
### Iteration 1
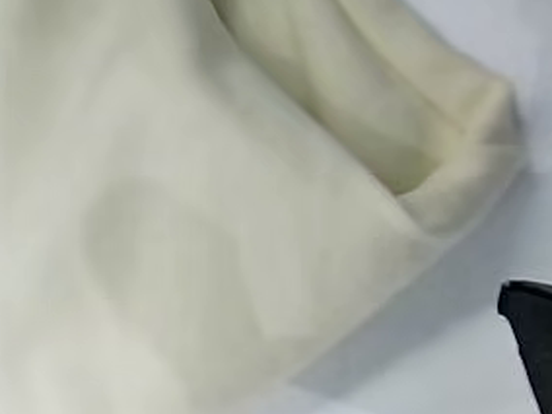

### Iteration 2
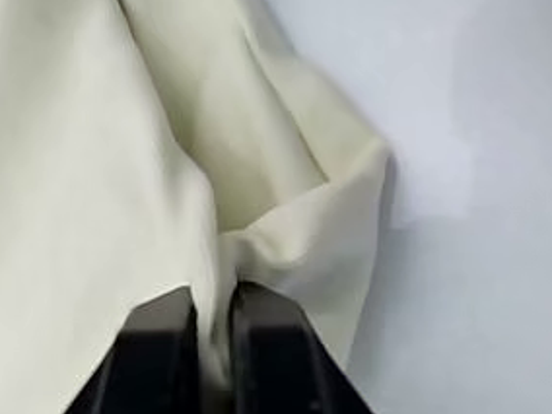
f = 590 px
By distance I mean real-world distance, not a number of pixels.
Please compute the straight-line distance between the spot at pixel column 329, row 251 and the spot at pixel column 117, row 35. 79 mm
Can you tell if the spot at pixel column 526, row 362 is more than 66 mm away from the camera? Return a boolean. True
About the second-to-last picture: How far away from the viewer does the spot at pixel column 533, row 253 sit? 116 mm
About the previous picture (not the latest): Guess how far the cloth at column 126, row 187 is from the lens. 150 mm
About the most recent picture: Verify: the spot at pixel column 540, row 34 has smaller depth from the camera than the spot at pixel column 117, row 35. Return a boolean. True
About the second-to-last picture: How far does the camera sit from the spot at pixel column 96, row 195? 153 mm
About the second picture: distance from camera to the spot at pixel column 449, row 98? 117 mm
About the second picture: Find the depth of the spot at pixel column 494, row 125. 112 mm
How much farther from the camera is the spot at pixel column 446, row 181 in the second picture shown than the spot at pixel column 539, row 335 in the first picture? 24 mm
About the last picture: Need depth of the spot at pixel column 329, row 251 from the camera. 109 mm
